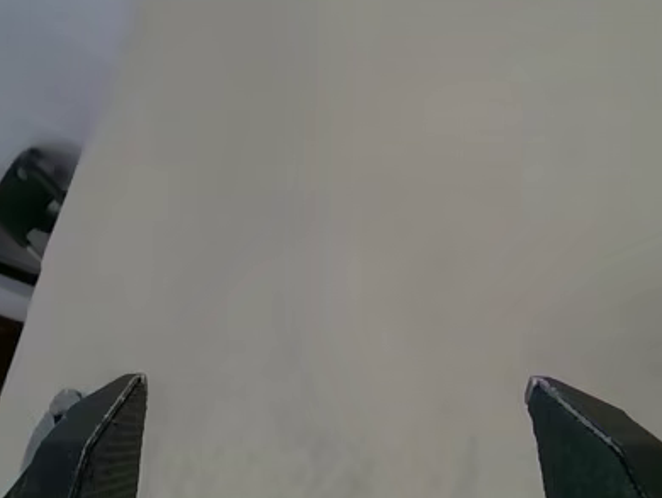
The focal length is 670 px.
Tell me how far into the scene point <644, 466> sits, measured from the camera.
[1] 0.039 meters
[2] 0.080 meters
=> [2] 0.080 meters
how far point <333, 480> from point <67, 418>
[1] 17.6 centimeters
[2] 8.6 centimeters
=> [1] 17.6 centimeters
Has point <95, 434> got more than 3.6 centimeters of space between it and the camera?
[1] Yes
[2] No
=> [1] Yes
